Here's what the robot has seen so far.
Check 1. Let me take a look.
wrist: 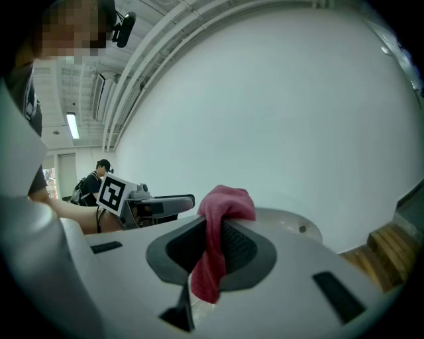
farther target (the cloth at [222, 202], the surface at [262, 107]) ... surface at [262, 107]
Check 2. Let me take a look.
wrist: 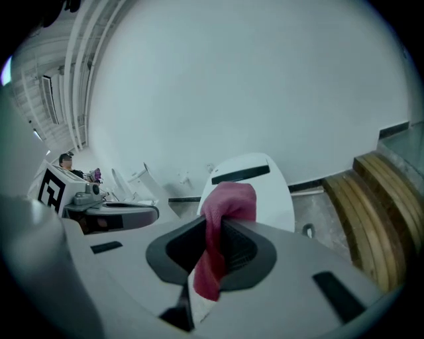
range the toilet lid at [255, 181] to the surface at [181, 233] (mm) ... 398
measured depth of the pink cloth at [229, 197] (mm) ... 102
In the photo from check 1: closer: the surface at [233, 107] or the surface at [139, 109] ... surface at [233, 107]
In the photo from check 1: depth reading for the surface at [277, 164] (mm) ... 486
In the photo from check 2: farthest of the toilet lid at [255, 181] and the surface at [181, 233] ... toilet lid at [255, 181]
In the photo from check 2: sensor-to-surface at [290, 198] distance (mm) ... 276
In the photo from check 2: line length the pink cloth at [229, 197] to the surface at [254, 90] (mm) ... 660
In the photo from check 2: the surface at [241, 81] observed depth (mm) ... 474
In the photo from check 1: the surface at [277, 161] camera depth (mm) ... 487
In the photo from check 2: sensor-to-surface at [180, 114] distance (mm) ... 716
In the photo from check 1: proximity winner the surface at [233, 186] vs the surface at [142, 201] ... surface at [142, 201]
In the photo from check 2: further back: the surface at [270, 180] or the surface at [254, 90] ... surface at [254, 90]
